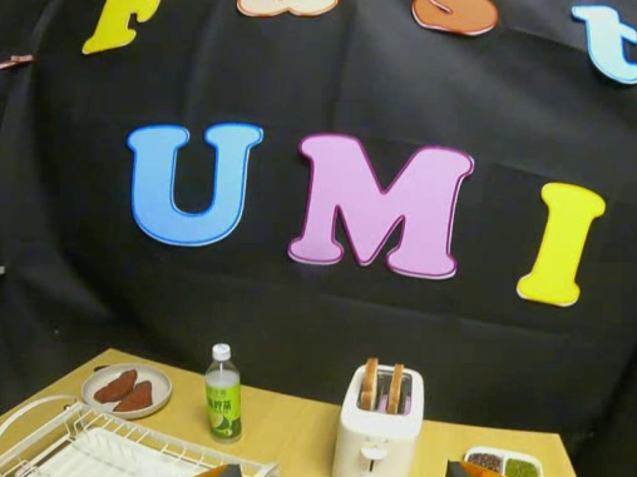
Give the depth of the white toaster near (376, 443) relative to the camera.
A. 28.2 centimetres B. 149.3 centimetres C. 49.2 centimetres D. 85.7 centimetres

C. 49.2 centimetres

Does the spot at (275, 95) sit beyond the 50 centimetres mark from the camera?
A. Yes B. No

A. Yes

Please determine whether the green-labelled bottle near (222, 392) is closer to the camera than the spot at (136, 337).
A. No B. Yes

B. Yes

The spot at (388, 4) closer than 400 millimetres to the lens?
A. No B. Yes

A. No

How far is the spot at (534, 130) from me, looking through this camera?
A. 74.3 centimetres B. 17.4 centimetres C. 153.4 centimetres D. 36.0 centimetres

A. 74.3 centimetres

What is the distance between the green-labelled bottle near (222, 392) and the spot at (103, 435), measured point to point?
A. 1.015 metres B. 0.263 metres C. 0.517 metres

B. 0.263 metres

